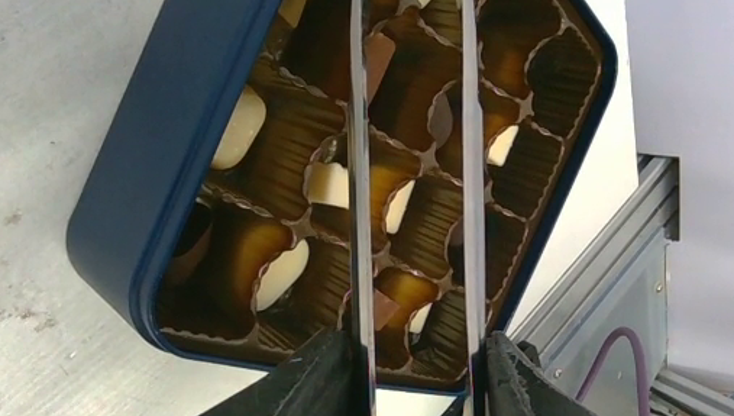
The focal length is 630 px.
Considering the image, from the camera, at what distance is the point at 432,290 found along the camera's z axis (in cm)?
27.8

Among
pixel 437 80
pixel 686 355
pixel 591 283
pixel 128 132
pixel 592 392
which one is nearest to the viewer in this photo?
pixel 128 132

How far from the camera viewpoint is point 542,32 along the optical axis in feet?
0.909

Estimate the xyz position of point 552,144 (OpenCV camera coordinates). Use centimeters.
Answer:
(9.1, -3.1, 30.3)

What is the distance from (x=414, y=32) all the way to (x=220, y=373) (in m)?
0.161

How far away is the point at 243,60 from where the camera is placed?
177 mm

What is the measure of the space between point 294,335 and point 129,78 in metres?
0.106

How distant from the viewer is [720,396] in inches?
24.69

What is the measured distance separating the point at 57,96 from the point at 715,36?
41.3 centimetres

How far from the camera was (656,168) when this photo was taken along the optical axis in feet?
1.656

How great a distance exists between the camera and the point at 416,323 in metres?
0.313

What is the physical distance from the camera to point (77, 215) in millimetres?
214

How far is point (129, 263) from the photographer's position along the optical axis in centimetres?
18.1

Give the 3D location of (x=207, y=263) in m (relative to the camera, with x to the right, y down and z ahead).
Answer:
(-0.055, 0.020, 0.227)

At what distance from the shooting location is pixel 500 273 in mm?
301

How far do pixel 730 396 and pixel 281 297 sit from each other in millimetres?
610

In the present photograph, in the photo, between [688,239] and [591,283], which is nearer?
[591,283]

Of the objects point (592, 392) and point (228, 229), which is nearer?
point (228, 229)

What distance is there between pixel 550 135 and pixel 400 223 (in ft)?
0.284

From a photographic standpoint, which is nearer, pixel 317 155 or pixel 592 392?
pixel 317 155

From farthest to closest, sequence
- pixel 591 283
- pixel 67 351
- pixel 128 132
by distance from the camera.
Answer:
pixel 591 283 → pixel 67 351 → pixel 128 132

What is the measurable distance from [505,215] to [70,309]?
0.187 meters

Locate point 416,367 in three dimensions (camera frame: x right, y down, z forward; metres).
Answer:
(0.023, 0.074, 0.285)
